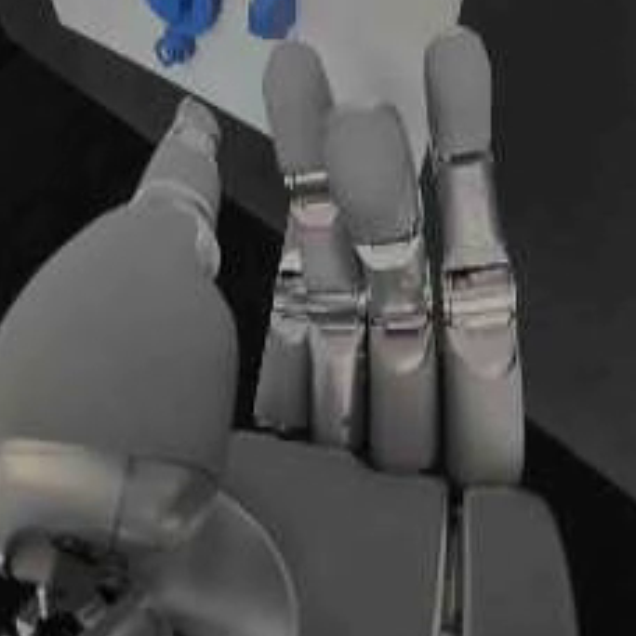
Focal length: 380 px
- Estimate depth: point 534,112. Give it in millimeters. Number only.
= 146
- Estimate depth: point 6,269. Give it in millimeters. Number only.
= 605
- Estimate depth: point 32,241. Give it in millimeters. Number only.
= 635
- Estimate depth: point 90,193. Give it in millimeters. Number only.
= 677
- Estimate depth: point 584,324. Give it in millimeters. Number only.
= 199
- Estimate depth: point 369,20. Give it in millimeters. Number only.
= 144
